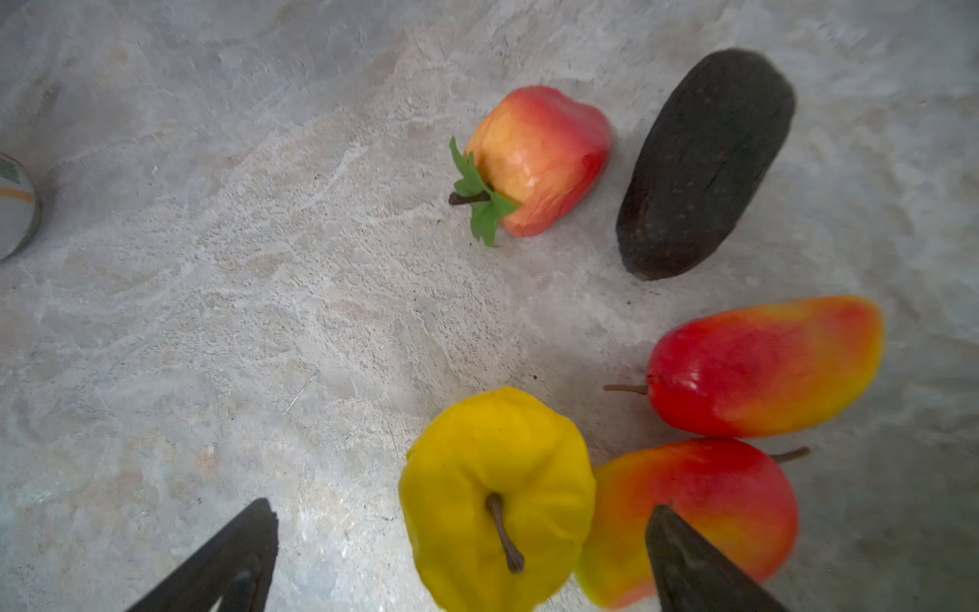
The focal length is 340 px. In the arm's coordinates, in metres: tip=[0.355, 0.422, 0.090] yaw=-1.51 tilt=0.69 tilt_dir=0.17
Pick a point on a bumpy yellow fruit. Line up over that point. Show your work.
Bumpy yellow fruit: at (497, 487)
Spot straight below the gripper: (474, 512)
Offset right in the picture ≈ 0.007 m
Offset up in the picture ≈ 0.006 m
Picture right, in the arm's axes = (cos(yaw), sin(yaw)) = (cos(-1.51), sin(-1.51)) = (0.061, -0.998)
Picture up, in the arm's axes = (-sin(yaw), cos(yaw)) = (0.998, 0.061)
Move = offset right × picture right + offset up × picture up = 0.007 × (0.061, -0.998) + 0.006 × (0.998, 0.061) = (0.006, -0.007) m
New position = tip + move = (0.355, 0.422) + (0.006, -0.007) = (0.361, 0.415) m
Length of the move = √(0.006² + (-0.007)²) = 0.009 m
Lined up before moving (within 0.02 m)? 0.009 < 0.02, so yes
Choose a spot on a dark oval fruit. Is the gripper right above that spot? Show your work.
Dark oval fruit: at (704, 164)
Spot straight below the gripper: (474, 512)
Offset right in the picture ≈ 0.090 m
Offset up in the picture ≈ 0.115 m
Picture right, in the arm's axes = (cos(yaw), sin(yaw)) = (cos(-1.51), sin(-1.51)) = (0.061, -0.998)
Picture up, in the arm's axes = (-sin(yaw), cos(yaw)) = (0.998, 0.061)
Move = offset right × picture right + offset up × picture up = 0.090 × (0.061, -0.998) + 0.115 × (0.998, 0.061) = (0.120, -0.083) m
New position = tip + move = (0.355, 0.422) + (0.120, -0.083) = (0.475, 0.339) m
Length of the move = √(0.120² + (-0.083)²) = 0.146 m
Lined up (within 0.02 m)? 0.146 ≥ 0.02, so no
